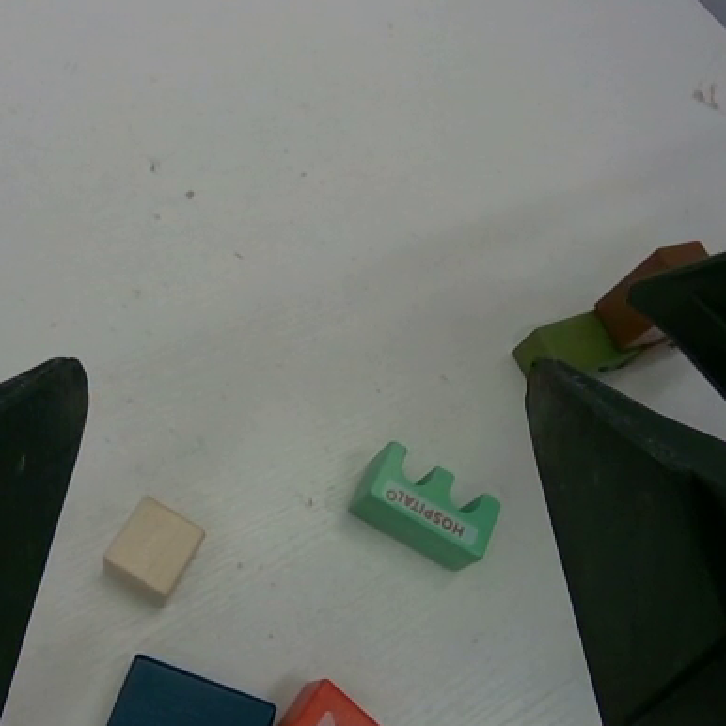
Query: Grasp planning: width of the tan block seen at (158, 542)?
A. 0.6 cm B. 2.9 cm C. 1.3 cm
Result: B.
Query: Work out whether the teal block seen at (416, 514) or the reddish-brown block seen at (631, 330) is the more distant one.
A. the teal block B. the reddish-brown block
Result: B.
